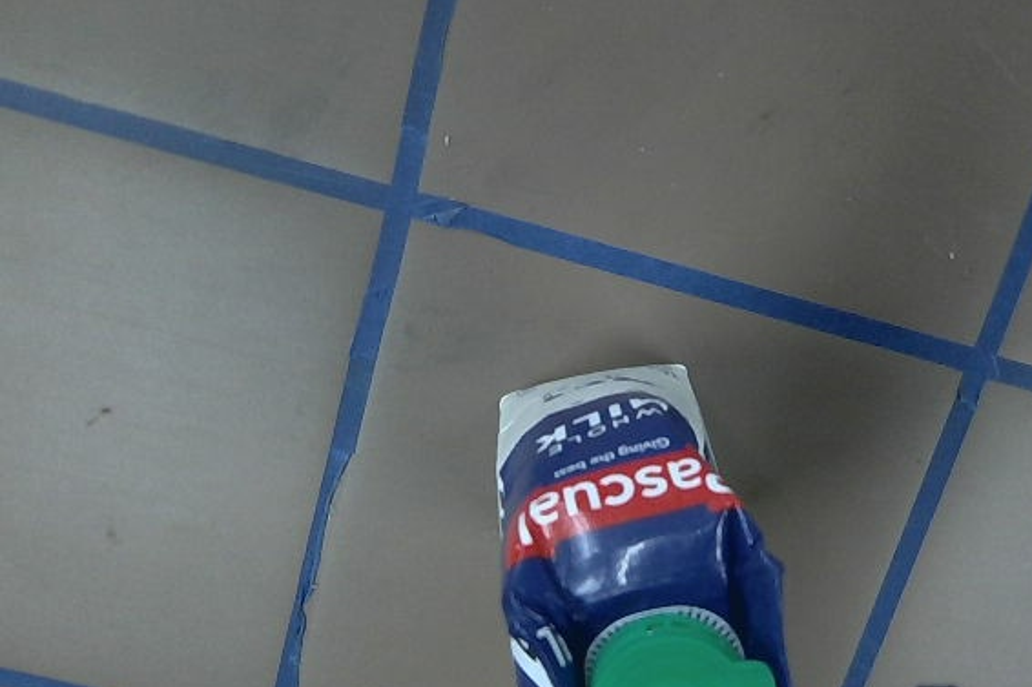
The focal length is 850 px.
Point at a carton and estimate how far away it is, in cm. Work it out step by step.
Location: (620, 512)
Edges: (511, 642), (781, 594)
Size in the image = sqrt((781 - 511)**2 + (642 - 594)**2) = 274 px
Real size ~ 5.4 cm
Depth = focal length * real size / size in the image = 850 * 5.4 / 274 = 16.8 cm
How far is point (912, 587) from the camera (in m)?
0.360
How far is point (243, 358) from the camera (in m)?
0.327
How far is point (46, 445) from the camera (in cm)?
33.3
